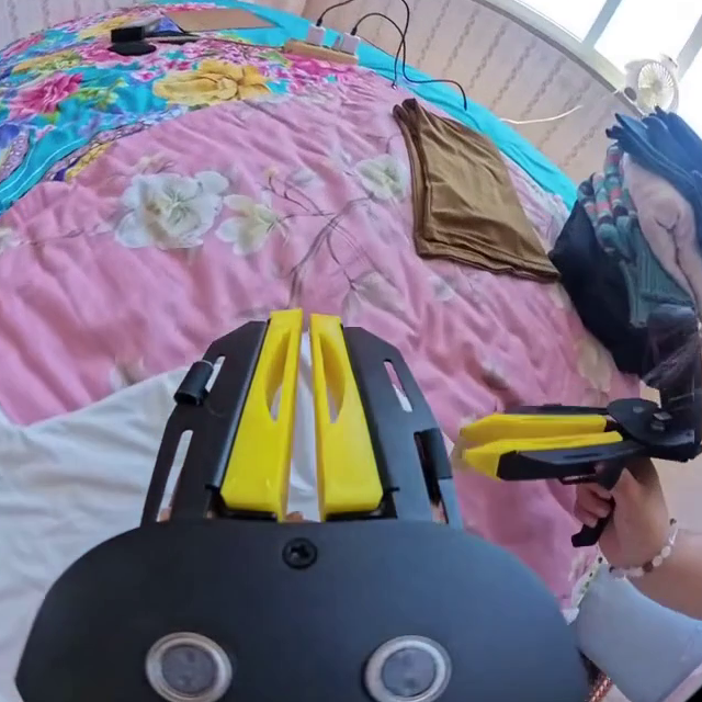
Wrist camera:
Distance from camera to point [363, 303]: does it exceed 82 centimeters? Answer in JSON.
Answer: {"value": false}
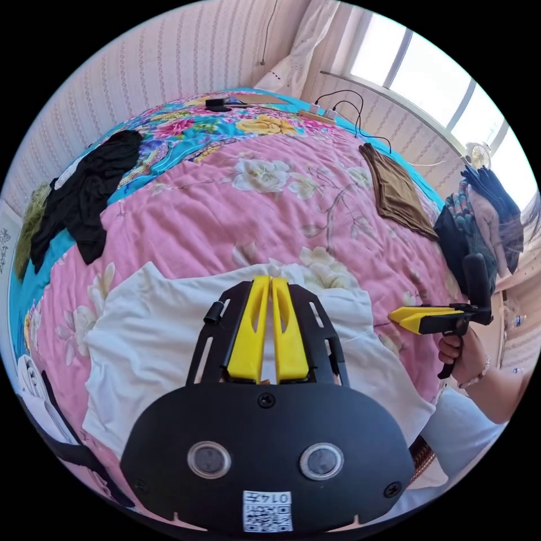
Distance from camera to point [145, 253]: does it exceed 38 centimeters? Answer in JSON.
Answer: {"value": false}
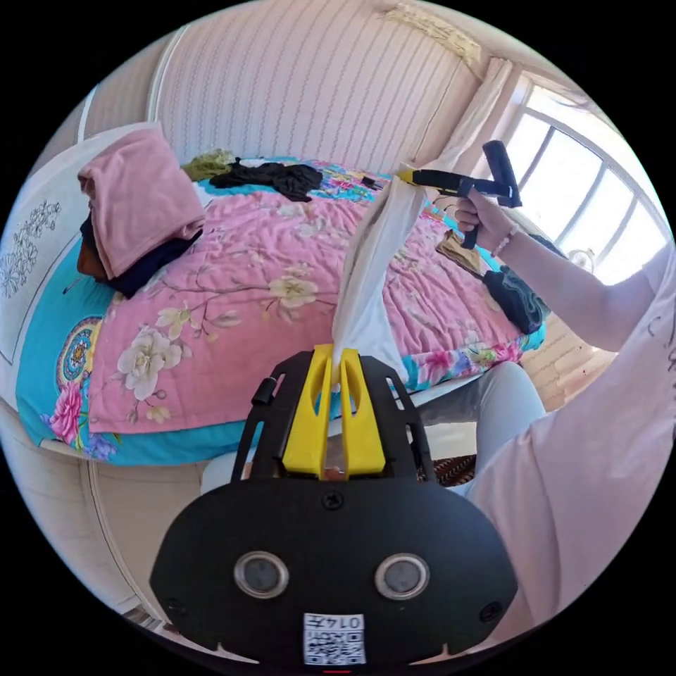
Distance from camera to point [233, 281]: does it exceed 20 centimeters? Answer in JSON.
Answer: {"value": true}
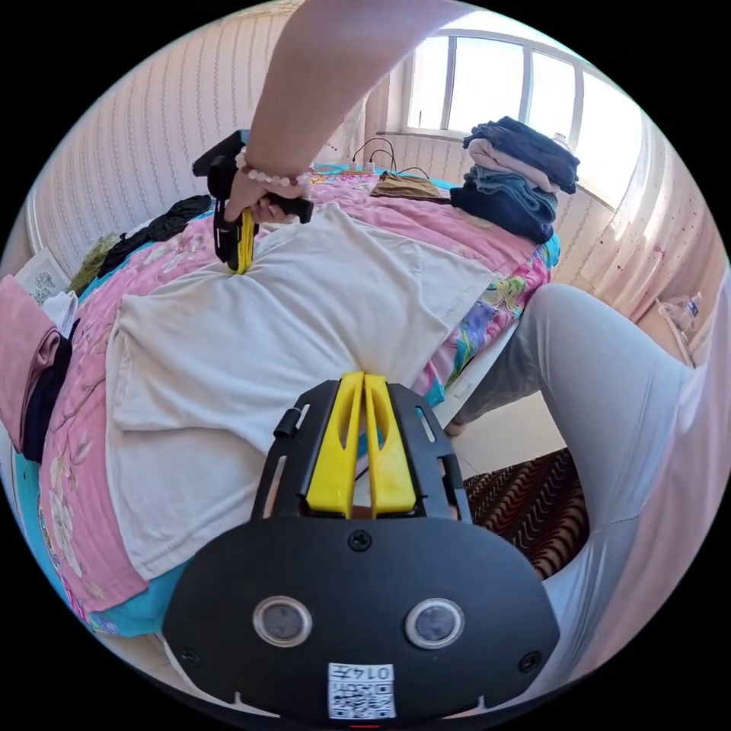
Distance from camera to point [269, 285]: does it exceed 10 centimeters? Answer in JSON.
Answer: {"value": true}
